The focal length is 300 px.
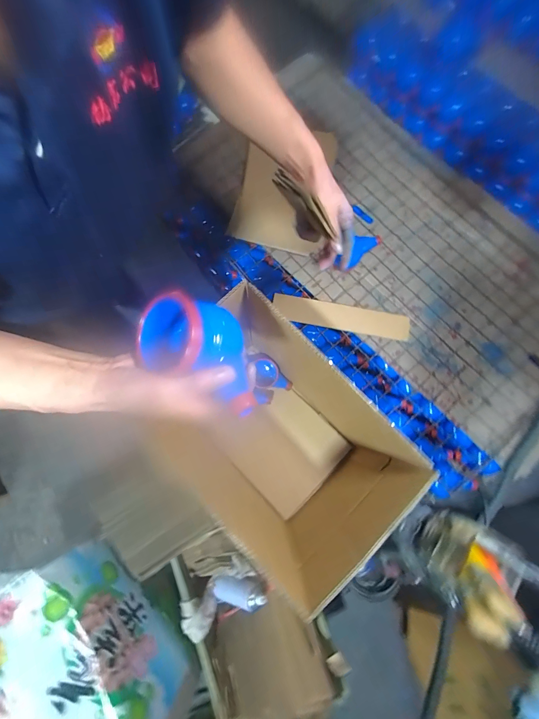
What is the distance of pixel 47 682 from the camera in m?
0.58

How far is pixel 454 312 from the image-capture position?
2.686 ft

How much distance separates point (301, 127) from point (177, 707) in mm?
1182

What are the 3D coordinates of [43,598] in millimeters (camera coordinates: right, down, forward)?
(-458, 484, 616)

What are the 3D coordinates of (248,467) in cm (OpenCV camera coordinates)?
(-5.9, 31.3, 88.4)

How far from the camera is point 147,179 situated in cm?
30.2

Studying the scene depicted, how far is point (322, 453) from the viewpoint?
2.596 feet

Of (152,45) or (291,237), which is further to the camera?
(291,237)

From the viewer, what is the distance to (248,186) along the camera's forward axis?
0.88 meters

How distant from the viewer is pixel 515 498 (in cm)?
114.1

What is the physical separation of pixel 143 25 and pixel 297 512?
0.82m

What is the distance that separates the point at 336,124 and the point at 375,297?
623mm

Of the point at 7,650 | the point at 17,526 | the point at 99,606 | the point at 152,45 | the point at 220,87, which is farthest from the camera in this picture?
the point at 17,526

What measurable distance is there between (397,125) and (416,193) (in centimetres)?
23.4

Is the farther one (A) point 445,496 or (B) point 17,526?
(B) point 17,526

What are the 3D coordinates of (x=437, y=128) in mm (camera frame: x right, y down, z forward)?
(506, -693, 918)

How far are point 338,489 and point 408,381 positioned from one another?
34.1 cm

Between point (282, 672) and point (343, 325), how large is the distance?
0.84 m

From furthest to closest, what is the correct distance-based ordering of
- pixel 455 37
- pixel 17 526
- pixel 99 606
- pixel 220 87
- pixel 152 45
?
pixel 17 526 → pixel 455 37 → pixel 99 606 → pixel 220 87 → pixel 152 45

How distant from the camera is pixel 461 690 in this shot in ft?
2.74

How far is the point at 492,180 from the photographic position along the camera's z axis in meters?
0.94

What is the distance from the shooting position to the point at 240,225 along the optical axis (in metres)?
0.91

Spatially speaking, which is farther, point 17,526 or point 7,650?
point 17,526
